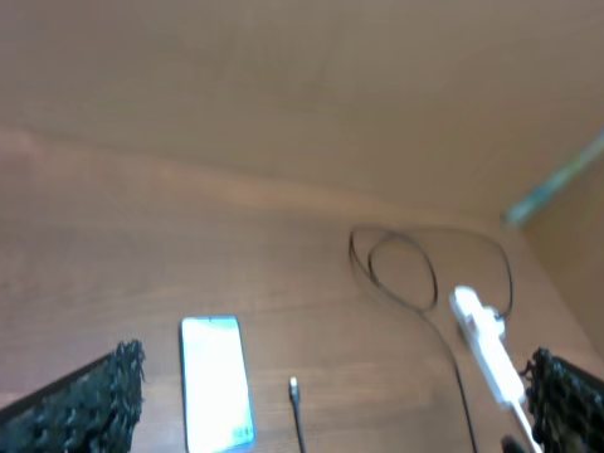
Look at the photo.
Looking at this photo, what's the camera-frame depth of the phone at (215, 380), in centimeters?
The phone at (215, 380) sits about 49.8 centimeters away.

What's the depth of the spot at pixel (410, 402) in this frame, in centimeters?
Roughly 59.7 centimeters.

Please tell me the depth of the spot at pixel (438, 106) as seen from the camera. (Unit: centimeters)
Approximately 74.2 centimeters.

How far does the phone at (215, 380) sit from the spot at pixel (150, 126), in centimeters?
roughly 40.1 centimeters

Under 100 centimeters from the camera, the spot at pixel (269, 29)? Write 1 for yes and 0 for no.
1

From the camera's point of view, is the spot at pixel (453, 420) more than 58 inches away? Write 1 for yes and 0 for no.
0

